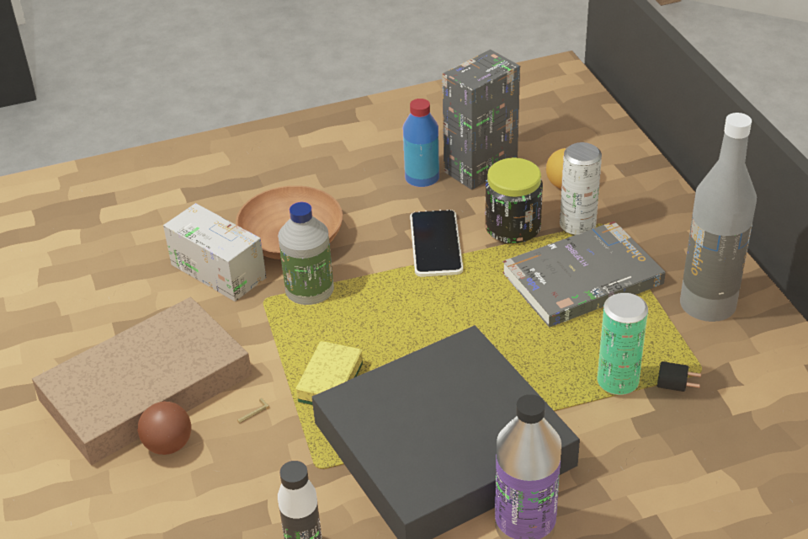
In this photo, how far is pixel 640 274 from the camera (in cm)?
173.5

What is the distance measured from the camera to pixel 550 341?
1.67 m

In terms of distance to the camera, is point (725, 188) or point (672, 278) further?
point (672, 278)

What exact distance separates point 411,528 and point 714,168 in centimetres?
58.9

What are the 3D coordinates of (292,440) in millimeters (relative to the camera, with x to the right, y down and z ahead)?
(-138, 213, 1562)

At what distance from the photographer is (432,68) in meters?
3.82

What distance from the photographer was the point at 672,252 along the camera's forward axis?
1806 millimetres

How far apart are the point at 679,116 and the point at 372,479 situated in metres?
0.85

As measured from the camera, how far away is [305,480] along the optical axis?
1.35 metres

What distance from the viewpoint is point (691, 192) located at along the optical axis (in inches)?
75.13

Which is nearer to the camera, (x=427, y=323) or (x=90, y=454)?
(x=90, y=454)

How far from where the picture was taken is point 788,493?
4.835 feet

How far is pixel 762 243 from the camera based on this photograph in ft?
5.97

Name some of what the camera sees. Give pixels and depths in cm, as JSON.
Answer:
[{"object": "ball", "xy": [164, 428], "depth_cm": 151.1}, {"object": "bottle", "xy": [305, 257], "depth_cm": 168.8}]

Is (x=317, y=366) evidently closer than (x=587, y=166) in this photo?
Yes

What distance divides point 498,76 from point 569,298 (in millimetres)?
358

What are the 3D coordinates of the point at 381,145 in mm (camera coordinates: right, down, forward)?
(-36, -200, 2029)

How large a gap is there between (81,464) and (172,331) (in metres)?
0.21
